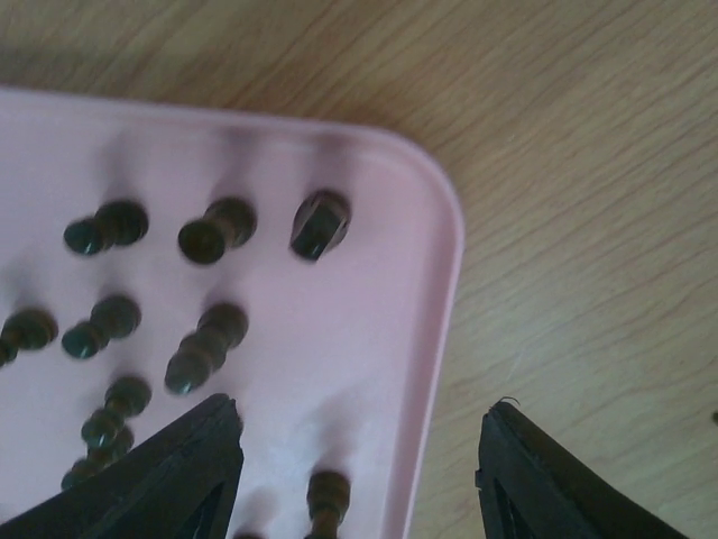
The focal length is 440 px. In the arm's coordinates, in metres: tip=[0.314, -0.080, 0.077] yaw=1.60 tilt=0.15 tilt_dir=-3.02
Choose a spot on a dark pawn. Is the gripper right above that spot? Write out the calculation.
Dark pawn: pixel (200, 356)
Where the gripper would land: (368, 309)
Offset right in the image ≈ -0.048 m
Offset up in the image ≈ -0.002 m
Image right, in the arm's axes = (cos(yaw), sin(yaw)) = (cos(1.60), sin(1.60)) = (-0.029, 1.000)
Image up, in the arm's axes = (-sin(yaw), cos(yaw)) = (-1.000, -0.029)
Move = offset right × image right + offset up × image up = -0.048 × (-0.029, 1.000) + (-0.002) × (-1.000, -0.029) = (0.003, -0.048) m
New position = tip + move = (0.314, -0.080) + (0.003, -0.048) = (0.317, -0.128) m
Distance to move = √(0.003² + (-0.048)²) = 0.048 m
Lined up (within 0.02 m)? 0.048 ≥ 0.02, so no
